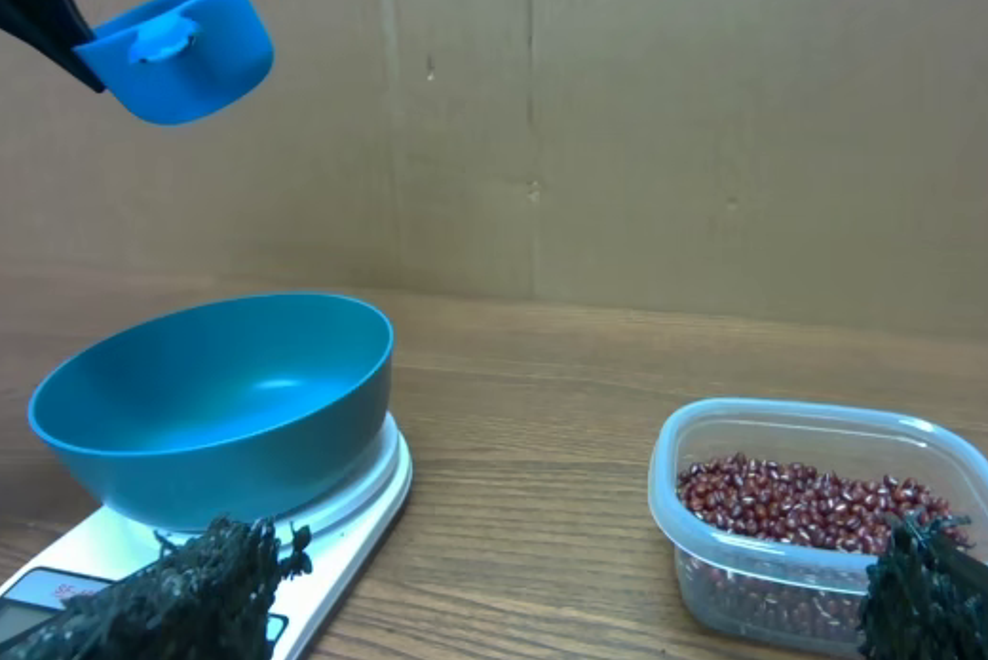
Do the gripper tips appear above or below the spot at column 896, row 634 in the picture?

Above

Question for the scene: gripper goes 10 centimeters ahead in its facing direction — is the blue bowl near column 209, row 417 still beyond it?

Yep

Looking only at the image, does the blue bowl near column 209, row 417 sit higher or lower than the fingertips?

Higher

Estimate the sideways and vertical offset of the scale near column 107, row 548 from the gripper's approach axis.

24.0 centimeters to the left, 15.6 centimeters down

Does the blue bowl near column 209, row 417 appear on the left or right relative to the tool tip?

Left

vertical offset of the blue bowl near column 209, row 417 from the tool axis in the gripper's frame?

13.4 centimeters down

